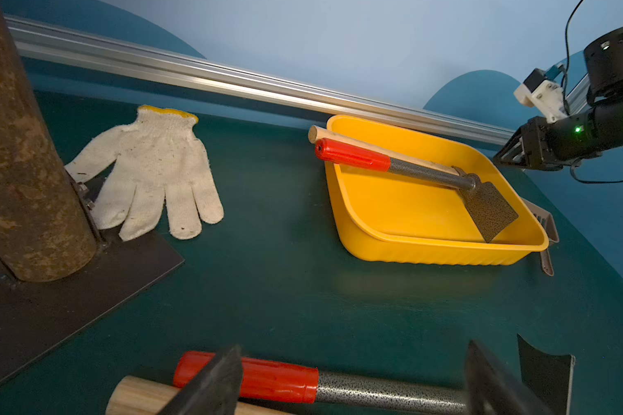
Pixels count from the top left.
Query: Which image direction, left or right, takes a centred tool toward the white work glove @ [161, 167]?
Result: left
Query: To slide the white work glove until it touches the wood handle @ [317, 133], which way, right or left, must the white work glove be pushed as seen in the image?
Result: right
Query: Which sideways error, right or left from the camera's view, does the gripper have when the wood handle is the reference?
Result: right
